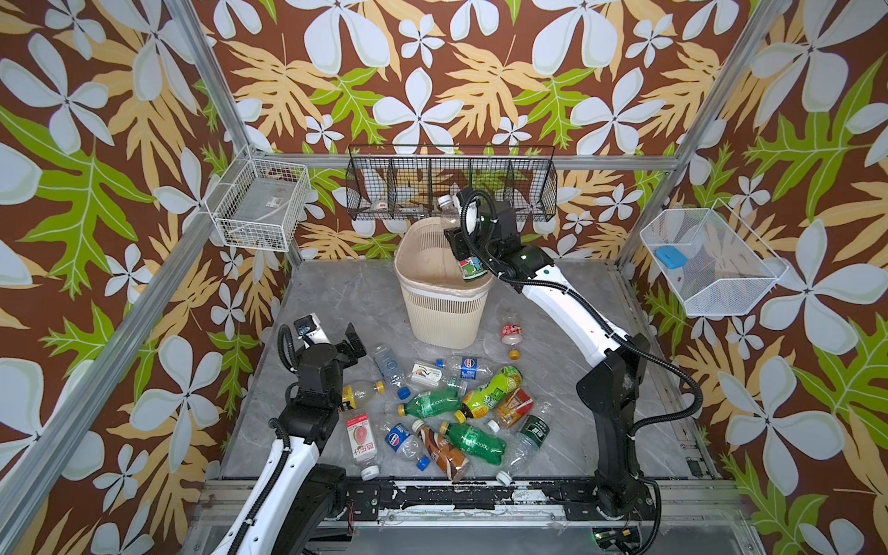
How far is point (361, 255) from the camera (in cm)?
125.4
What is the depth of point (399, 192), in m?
1.007
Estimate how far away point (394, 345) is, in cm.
101.8
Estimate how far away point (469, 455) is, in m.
0.793
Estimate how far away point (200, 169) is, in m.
0.765
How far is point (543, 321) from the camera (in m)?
1.068
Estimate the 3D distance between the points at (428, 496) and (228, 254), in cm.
76.8
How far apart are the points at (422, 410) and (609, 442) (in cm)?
42.2
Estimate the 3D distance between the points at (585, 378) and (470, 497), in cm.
42.6
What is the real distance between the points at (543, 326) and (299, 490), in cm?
76.7
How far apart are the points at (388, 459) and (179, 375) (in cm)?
48.7
